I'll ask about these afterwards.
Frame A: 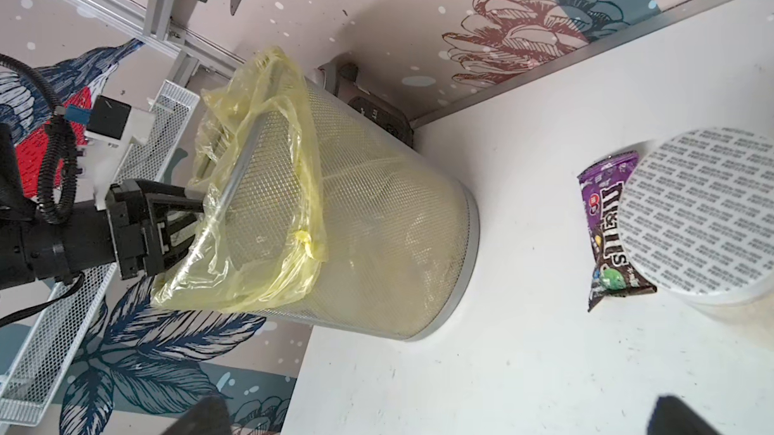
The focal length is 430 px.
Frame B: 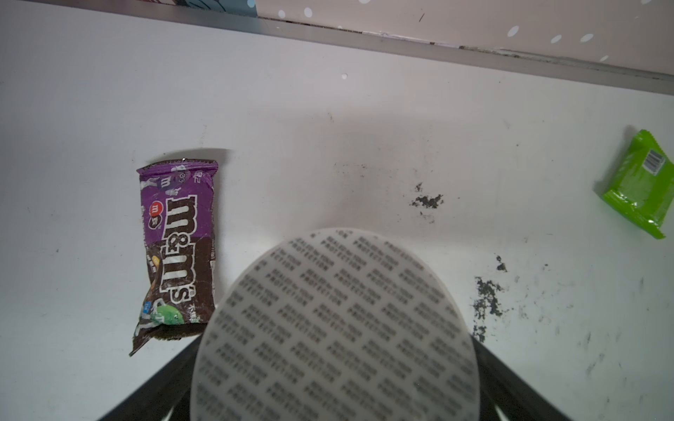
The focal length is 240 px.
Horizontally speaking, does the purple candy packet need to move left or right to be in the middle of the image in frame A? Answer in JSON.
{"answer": "left"}

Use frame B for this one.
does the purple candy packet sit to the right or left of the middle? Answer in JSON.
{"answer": "left"}

